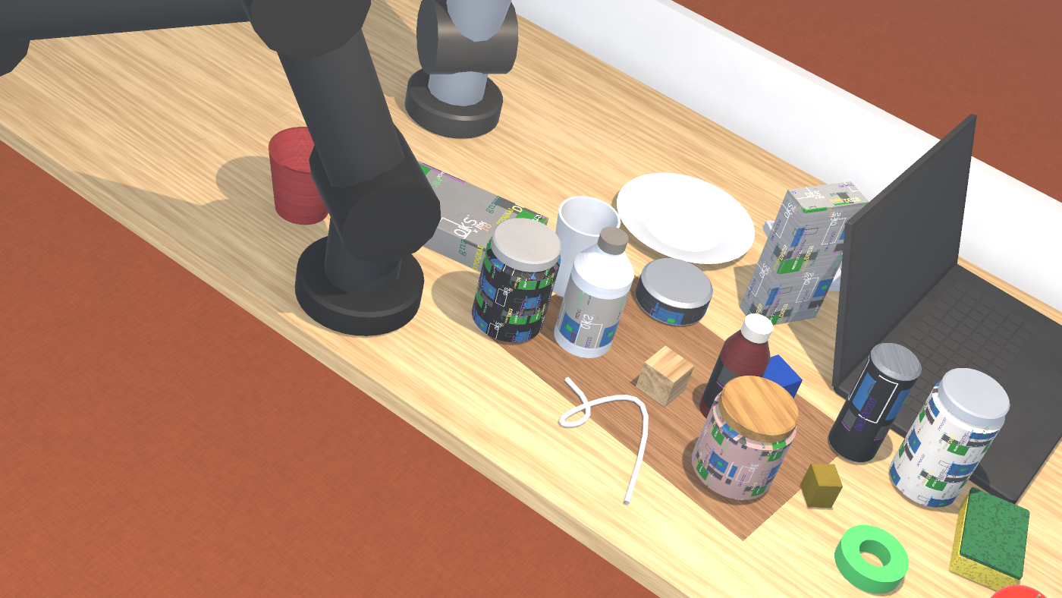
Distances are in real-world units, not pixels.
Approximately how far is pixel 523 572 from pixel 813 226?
0.867 m

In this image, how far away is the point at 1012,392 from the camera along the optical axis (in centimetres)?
154.5

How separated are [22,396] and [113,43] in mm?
706

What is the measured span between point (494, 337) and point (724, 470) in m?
0.290

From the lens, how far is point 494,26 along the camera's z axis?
1.629 metres

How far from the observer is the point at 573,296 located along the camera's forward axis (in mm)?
1421

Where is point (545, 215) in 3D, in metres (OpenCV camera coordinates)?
(0.018, -0.102, 1.637)

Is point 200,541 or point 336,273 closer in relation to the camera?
point 336,273

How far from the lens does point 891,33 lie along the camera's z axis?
12.131 feet

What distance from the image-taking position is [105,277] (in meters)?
2.388

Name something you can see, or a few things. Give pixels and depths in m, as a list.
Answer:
- block (821, 485): 1.341 m

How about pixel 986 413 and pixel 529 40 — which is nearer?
pixel 986 413

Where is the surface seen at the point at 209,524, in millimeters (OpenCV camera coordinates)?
(-489, 342, 2043)

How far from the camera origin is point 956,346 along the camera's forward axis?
1.587 m

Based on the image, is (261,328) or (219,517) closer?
(219,517)

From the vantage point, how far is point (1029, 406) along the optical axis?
5.031ft

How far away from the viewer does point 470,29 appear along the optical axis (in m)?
1.623

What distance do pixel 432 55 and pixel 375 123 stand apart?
40.8cm
